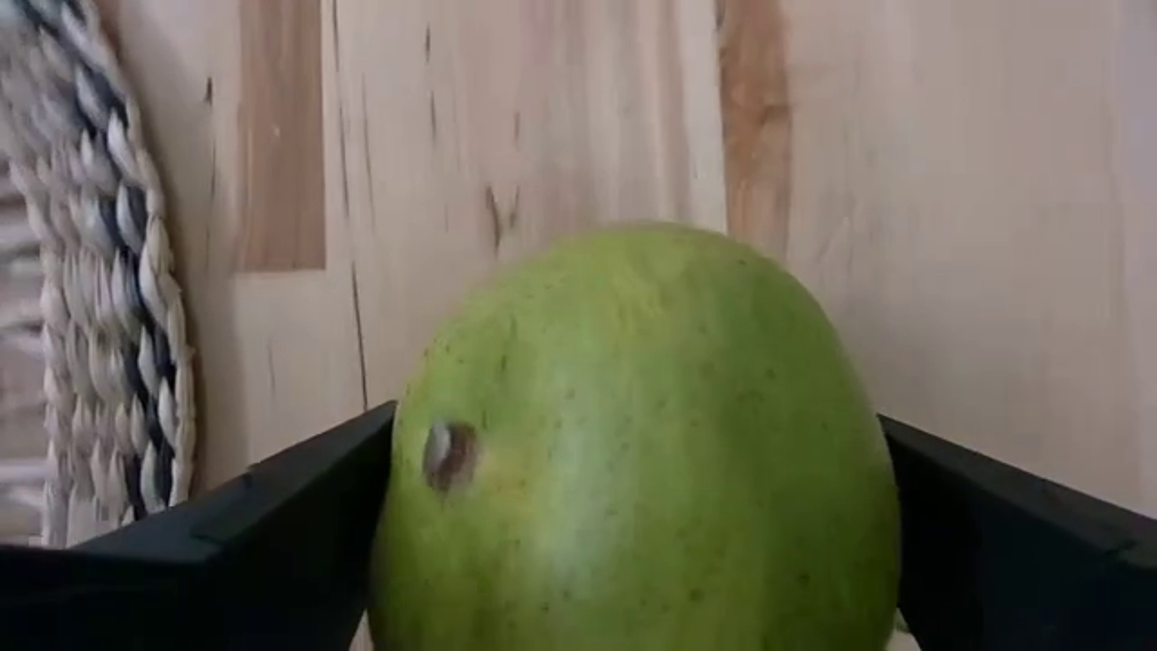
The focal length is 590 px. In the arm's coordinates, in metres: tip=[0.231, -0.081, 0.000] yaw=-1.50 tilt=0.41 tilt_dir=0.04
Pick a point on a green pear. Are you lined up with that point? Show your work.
Green pear: pixel (631, 451)
Spot straight below the gripper: (636, 432)
Gap right in the picture: about -0.005 m
Gap up in the picture: about 0.003 m
Picture right, in the arm's axes = (cos(yaw), sin(yaw)) = (cos(-1.50), sin(-1.50)) = (0.071, -0.997)
Picture up, in the arm's axes = (-sin(yaw), cos(yaw)) = (0.997, 0.071)
Move = gap right * picture right + gap up * picture up = -0.005 * (0.071, -0.997) + 0.003 * (0.997, 0.071) = (0.003, 0.005) m
Target = tip + move = (0.231, -0.081) + (0.003, 0.005) = (0.234, -0.076) m
Distance to move = sqrt(0.003^2 + 0.005^2) = 0.006 m
Lined up (within 0.02 m)? 0.006 < 0.02, so yes
